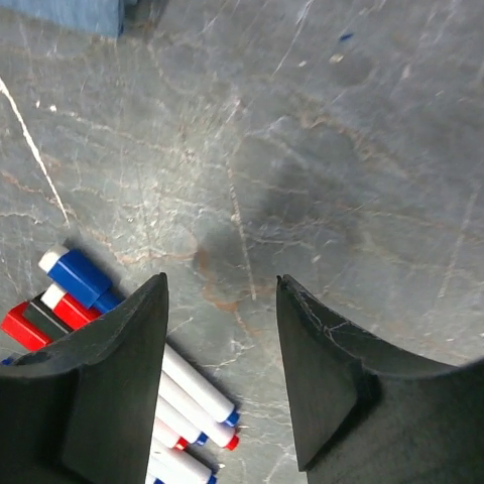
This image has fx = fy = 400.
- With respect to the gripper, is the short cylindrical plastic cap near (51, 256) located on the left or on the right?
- Left.
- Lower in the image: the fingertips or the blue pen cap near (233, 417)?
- The blue pen cap near (233, 417).
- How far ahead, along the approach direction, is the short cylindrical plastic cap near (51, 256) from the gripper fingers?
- Approx. 2.4 cm.
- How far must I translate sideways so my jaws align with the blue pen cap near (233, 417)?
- Right 0.5 cm.
